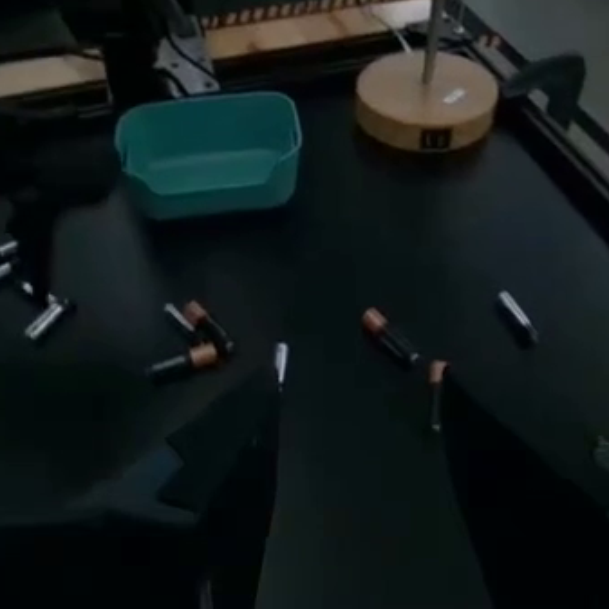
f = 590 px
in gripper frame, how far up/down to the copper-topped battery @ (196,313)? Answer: Down by 11.3 cm.
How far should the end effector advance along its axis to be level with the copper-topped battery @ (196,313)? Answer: 29.8 cm.
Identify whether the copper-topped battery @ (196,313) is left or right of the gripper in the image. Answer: Left.
